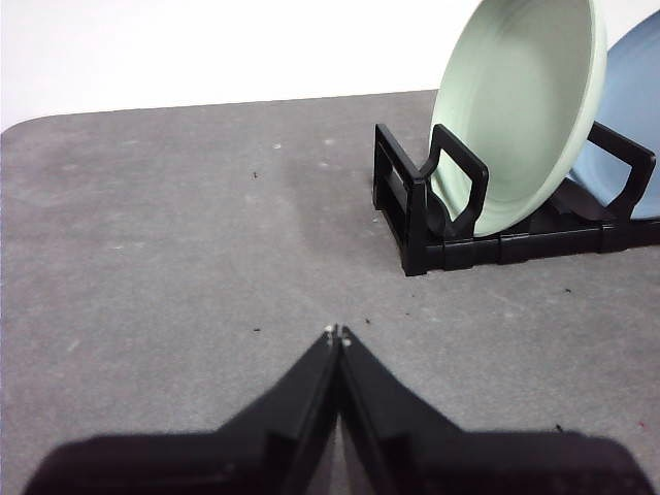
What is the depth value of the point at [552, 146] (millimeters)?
304 millimeters.
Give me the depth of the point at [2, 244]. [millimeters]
386 millimeters.
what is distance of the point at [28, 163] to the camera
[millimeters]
527 millimeters.
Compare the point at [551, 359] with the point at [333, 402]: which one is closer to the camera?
The point at [333, 402].
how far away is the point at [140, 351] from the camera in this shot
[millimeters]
285 millimeters.
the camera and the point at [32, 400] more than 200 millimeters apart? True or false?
True.
